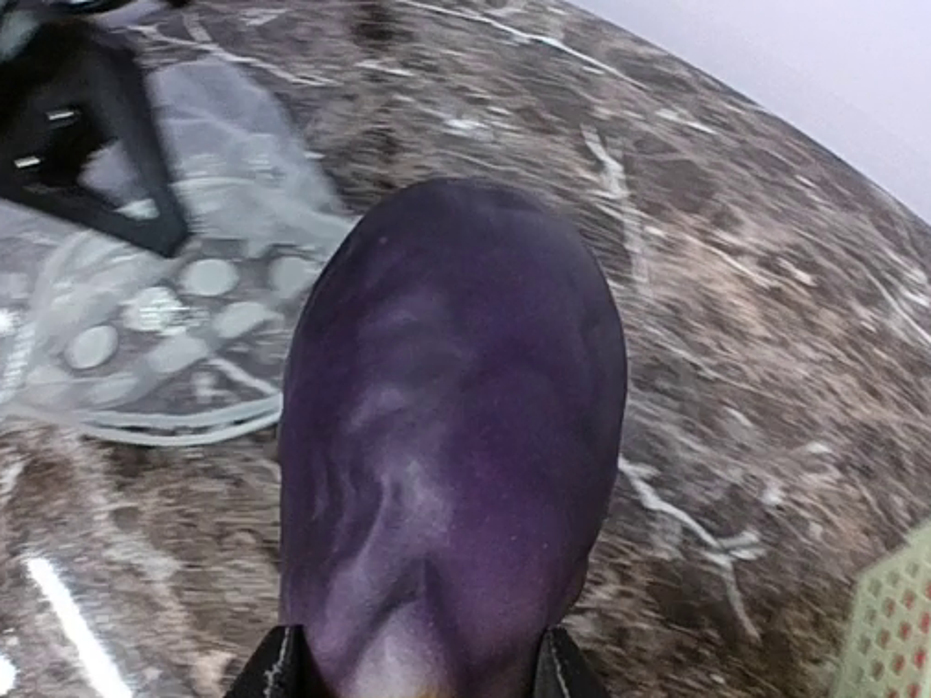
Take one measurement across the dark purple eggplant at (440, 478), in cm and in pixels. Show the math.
True size ~ 5.9 cm
Opposite edges: (282, 478), (613, 478)
Size in pixels = 613 - 282 = 331 px
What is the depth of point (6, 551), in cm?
26.3
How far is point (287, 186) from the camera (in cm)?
40.5
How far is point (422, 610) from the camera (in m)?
0.082
